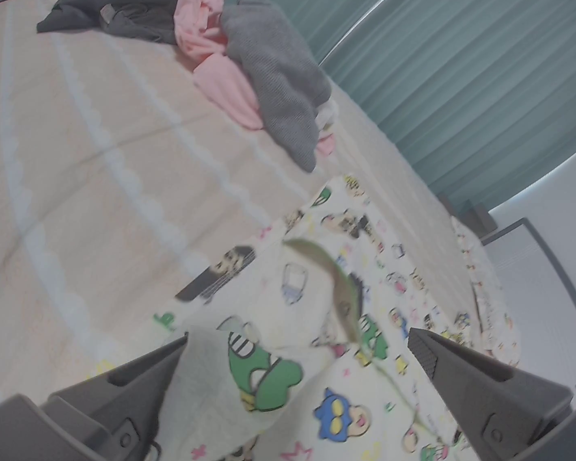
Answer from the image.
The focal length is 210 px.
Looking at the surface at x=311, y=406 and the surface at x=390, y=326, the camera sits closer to the surface at x=311, y=406.
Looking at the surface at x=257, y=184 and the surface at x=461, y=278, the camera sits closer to the surface at x=257, y=184.
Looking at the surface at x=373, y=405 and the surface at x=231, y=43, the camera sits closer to the surface at x=373, y=405.
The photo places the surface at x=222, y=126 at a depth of 232 millimeters.
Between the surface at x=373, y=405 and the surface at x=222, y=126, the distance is 330 millimeters.
